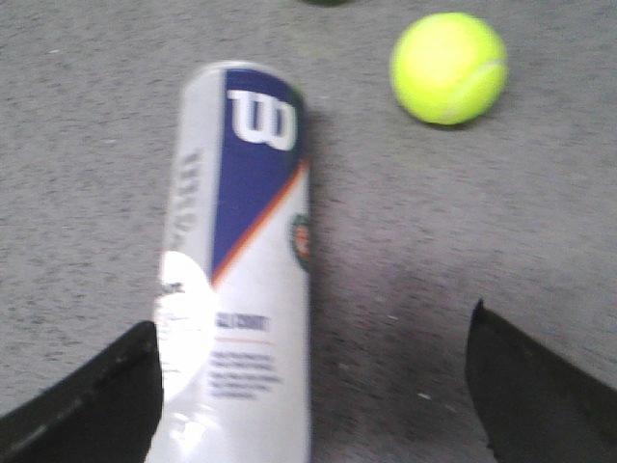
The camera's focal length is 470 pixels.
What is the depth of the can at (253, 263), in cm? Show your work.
Actual size ≈ 7.1 cm
Edge pixels: (160, 261), (305, 265)
Size in the image = √((305 - 160)² + (265 - 261)²) = 145 px
Distance = focal length · actual size / size in the image = 470 · 7.1 / 145 = 23.0 cm
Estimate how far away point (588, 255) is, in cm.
29.3
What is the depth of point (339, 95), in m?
0.342
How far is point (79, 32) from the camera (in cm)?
36.8
